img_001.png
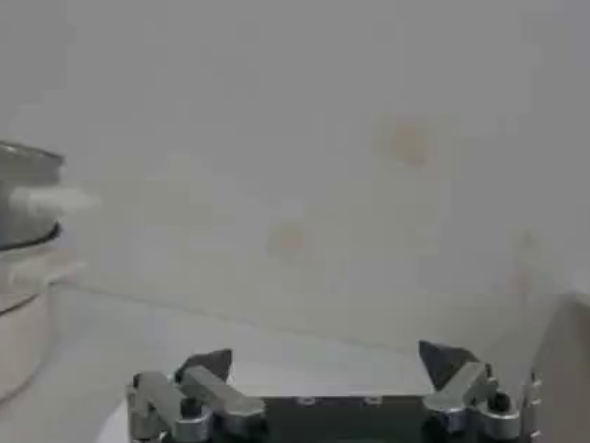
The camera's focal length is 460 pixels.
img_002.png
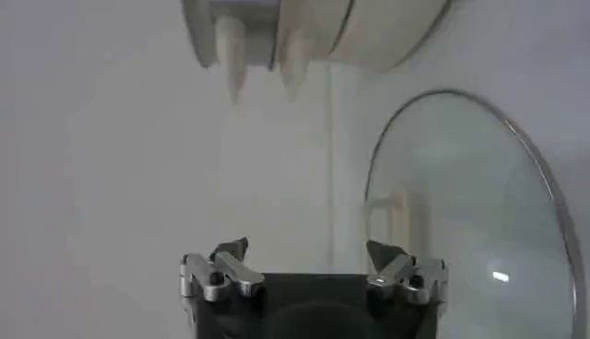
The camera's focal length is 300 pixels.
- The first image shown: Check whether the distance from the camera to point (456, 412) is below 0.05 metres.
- No
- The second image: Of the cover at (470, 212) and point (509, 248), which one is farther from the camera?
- The cover at (470, 212)
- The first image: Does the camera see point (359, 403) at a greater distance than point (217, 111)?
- No
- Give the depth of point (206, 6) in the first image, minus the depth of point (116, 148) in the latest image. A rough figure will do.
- 0.11 metres
